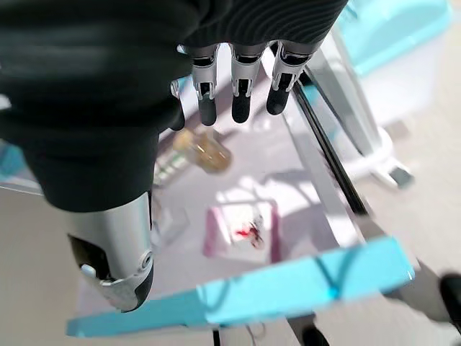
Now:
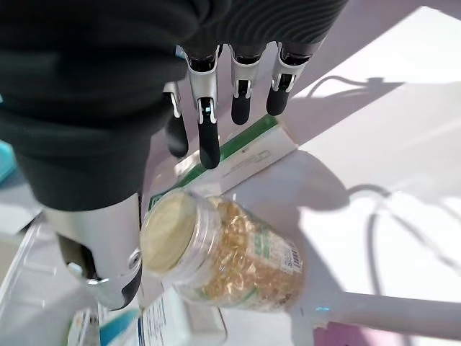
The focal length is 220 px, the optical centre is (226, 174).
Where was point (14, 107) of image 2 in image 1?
on the gripper
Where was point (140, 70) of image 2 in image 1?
on the gripper
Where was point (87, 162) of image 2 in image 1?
on the gripper
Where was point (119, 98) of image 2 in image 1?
on the gripper
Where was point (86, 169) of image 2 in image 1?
on the gripper
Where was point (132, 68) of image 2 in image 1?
on the gripper
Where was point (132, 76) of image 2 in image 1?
on the gripper
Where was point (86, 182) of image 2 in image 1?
on the gripper
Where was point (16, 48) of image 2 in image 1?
on the gripper
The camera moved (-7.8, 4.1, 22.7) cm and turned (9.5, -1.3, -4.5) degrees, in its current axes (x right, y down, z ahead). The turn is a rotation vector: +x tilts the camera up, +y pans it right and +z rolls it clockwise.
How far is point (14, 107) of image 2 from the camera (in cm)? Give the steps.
Match in image 1: it moves with the camera, so can't triangulate
Estimated depth ≈ 4.3 cm
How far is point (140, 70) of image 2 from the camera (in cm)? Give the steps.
Match in image 1: it moves with the camera, so can't triangulate
Estimated depth ≈ 4.5 cm
